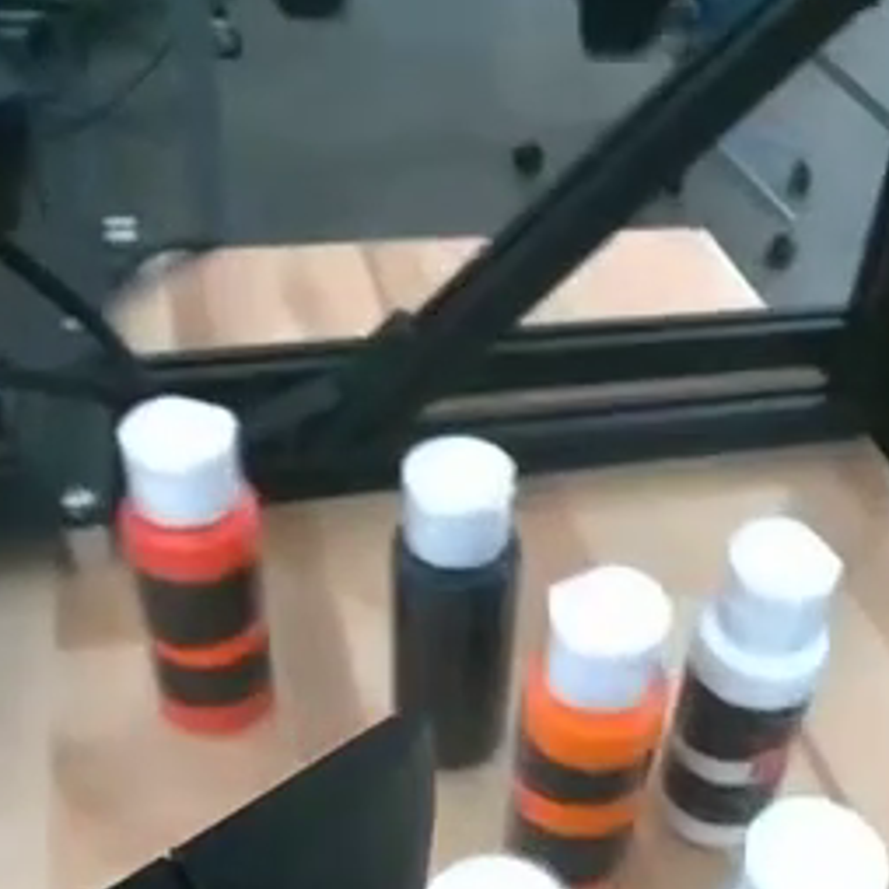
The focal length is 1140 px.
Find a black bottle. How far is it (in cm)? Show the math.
Location: (453, 537)
Endpoints: (397, 603), (512, 603)
Span in pixels = 512 - 397 = 115 px
True span: about 3.0 cm
Depth = focal length * true span / span in pixels = 1140 * 3.0 / 115 = 29.7 cm
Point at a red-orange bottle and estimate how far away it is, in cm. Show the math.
Location: (190, 523)
Endpoints: (133, 569), (255, 560)
Span in pixels = sqrt((255 - 133)^2 + (569 - 560)^2) = 122 px
True span: about 3.0 cm
Depth = focal length * true span / span in pixels = 1140 * 3.0 / 122 = 28.0 cm
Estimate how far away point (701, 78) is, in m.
0.355
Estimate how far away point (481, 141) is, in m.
2.498
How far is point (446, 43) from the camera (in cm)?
290.0
